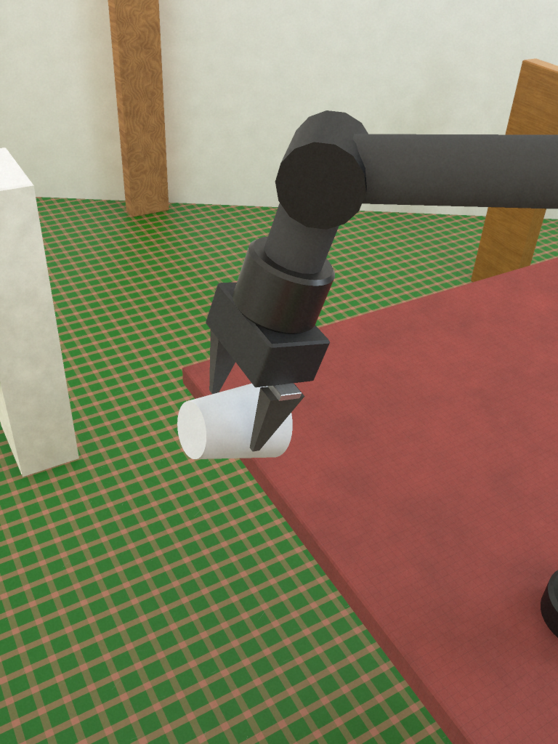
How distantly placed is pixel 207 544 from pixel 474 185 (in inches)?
62.64

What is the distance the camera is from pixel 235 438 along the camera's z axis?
59.9 centimetres

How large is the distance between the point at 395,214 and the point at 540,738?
125.17 inches

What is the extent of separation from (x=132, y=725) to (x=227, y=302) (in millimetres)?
1276

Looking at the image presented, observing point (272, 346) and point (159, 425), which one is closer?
point (272, 346)

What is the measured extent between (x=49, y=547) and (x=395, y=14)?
252.2cm

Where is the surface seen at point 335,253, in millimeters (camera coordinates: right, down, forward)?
(249, -522, 3224)

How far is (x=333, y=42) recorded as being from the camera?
3.124 meters

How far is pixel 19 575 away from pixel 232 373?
113.0 centimetres

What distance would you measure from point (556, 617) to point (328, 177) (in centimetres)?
46.3

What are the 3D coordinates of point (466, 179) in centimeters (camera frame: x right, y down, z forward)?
(11.8, -12.1, 45.9)

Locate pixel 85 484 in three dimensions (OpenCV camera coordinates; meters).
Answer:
(-0.548, 0.317, 2.062)

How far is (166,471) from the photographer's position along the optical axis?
6.948 feet

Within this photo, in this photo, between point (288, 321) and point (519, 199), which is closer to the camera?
point (519, 199)

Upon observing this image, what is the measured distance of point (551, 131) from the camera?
2.526m

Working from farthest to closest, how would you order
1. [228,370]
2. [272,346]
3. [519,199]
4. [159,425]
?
[159,425], [228,370], [272,346], [519,199]

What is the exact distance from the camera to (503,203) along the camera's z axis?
1.535ft

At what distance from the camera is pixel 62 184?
3513 mm

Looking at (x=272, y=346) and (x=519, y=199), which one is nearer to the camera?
(x=519, y=199)

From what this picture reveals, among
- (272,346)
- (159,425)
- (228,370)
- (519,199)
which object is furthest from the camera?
(159,425)

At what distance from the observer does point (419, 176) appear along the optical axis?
0.466 m

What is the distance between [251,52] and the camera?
314.9cm

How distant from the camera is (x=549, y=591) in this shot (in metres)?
0.684
